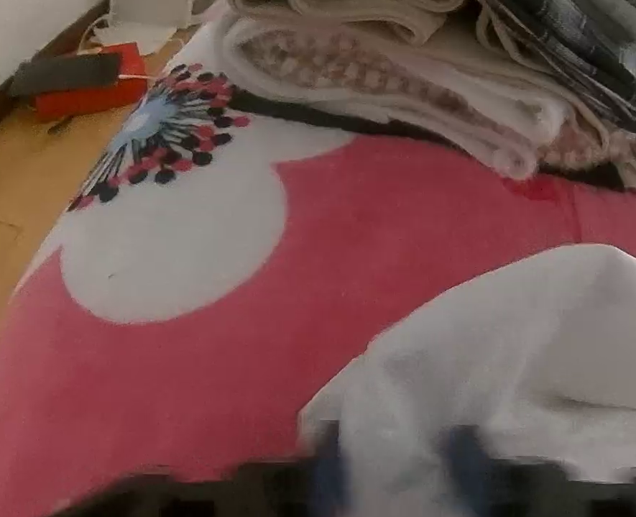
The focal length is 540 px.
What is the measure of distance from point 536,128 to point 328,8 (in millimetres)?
110

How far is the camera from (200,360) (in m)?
0.194

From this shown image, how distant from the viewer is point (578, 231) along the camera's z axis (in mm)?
251

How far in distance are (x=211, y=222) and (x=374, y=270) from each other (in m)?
0.076

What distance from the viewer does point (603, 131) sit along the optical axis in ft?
0.794

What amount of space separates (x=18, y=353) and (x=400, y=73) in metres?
0.207

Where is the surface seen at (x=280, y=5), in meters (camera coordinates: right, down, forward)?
(-0.020, -0.111, 0.218)

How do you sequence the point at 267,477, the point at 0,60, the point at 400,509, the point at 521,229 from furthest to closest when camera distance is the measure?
the point at 0,60, the point at 521,229, the point at 400,509, the point at 267,477

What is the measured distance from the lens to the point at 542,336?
15.3 cm

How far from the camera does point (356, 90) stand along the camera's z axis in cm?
26.2

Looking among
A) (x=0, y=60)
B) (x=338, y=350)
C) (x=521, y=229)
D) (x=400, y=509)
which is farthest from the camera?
(x=0, y=60)

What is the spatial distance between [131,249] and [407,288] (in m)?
0.120

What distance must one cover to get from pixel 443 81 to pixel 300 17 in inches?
2.76

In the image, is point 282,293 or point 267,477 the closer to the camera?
point 267,477

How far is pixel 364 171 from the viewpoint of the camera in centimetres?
26.0

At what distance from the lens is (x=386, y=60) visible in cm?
23.6

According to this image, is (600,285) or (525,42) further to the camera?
(525,42)

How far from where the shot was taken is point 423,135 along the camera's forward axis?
27.9 cm

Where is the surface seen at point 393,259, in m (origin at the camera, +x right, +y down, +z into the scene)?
(0.031, 0.000, 0.225)

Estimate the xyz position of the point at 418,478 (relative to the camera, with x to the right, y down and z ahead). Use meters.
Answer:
(0.025, 0.057, 0.129)

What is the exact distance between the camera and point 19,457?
0.163m

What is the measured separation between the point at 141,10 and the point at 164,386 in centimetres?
199.3
